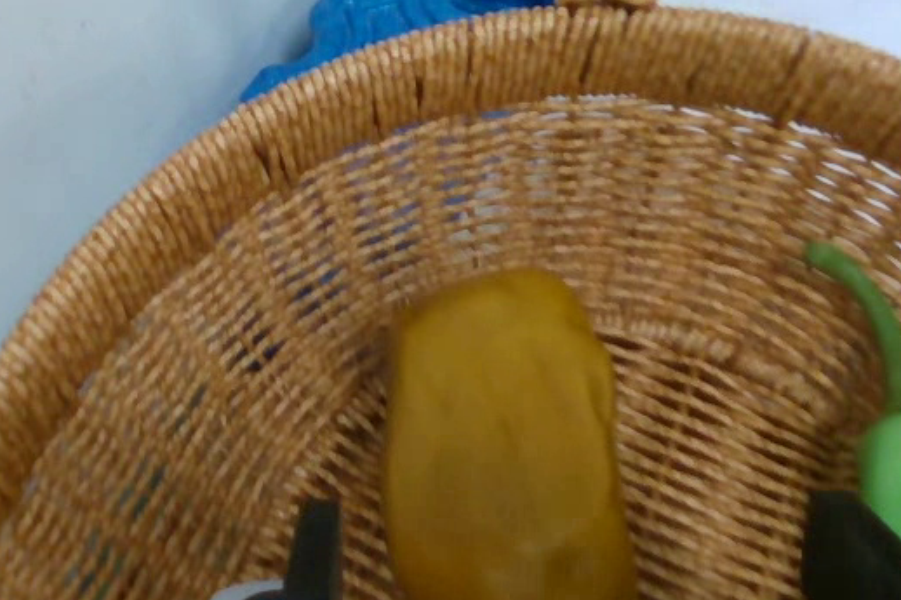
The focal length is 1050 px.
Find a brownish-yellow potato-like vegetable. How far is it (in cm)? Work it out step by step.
Position in the image: (507, 468)
Opposite edges: (381, 492), (617, 467)
Span in pixels = sqrt((617 - 381)^2 + (492 - 467)^2) = 237 px
Actual span: about 4.9 cm
Distance = focal length * actual span / span in pixels = 1050 * 4.9 / 237 = 21.7 cm
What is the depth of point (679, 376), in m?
0.278
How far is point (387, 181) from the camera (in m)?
0.262
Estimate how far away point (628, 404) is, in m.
0.275
